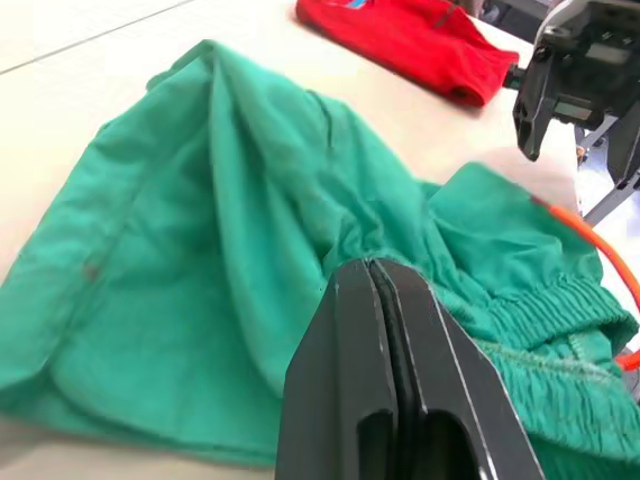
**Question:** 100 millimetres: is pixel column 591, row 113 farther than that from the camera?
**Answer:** Yes

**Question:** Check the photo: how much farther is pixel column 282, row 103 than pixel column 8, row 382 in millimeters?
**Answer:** 42 millimetres more distance.

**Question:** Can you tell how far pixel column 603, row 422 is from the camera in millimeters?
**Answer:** Maybe 130 millimetres.

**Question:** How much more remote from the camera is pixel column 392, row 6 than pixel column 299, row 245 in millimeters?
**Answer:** That's about 354 millimetres.

